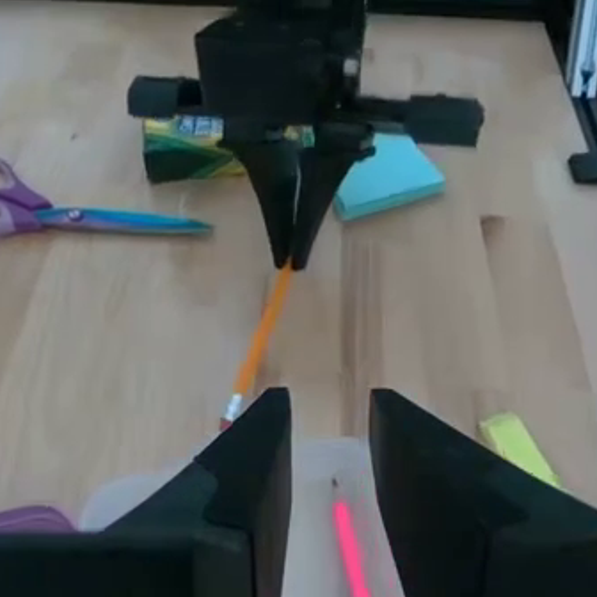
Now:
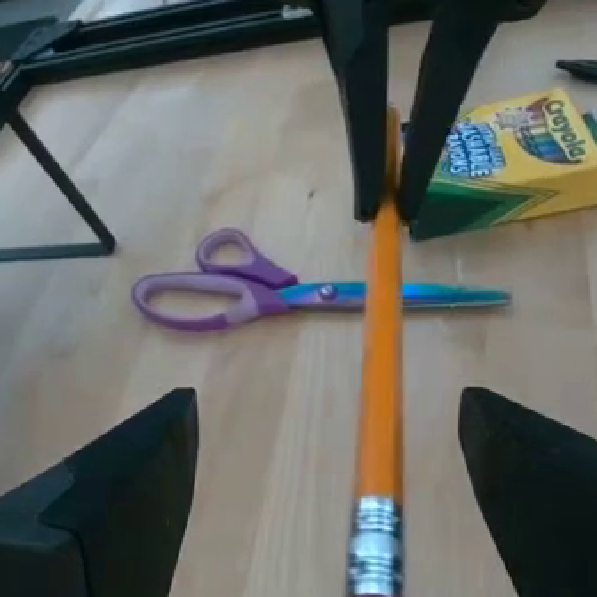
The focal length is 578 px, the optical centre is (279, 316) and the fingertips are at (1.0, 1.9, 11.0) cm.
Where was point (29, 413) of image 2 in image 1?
out of view
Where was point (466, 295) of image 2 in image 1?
[181, 225]
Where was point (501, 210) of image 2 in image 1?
[216, 165]
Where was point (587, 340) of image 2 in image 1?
[260, 262]
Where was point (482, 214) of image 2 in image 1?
[202, 166]
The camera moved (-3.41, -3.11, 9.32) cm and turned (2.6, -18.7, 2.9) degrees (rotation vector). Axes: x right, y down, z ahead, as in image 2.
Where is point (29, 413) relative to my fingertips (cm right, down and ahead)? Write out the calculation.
In image 1: out of view, so can't triangulate
Depth: about 32.5 cm
Right of the camera: about -14.2 cm
Down from the camera: about 5.5 cm
From the fingertips = (right, down, depth) - fingertips = (-14.2, 5.5, 32.5) - (1.0, 1.9, 11.0) = (-15.2, 3.6, 21.5) cm
Between the fingers? no
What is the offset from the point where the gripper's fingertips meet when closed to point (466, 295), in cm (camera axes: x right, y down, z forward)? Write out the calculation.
In image 1: (181, 225)
Lens distortion: small
With the camera's turn undone = (181, 225) rotated by (-2.6, 18.7, -2.9) degrees = (368, 252)
Disparity in x = 368 - 466 = -98 px
Pixels from centre = 368 - 279 = 89 px
Depth = (focal length * move right - pixels from centre * move ahead) / disparity = (578 * (-3.41) - 89 * 9.32) / (-98) = (-1970.98 - 829.48) / (-98) = -2800.46 / (-98) = 28.6 cm
Right of the camera = (x - centre x) * depth / focal length = (466 - 279) * 28.6 / 578 = 9.3 cm
Down from the camera = (y - centre y) * depth / focal length = (295 - 316) * 28.6 / 578 = -1.0 cm
From the fingertips = (right, down, depth) - fingertips = (9.3, -1.0, 28.6) - (1.0, 1.9, 11.0) = (8.3, -2.9, 17.6) cm
Between the fingers? no
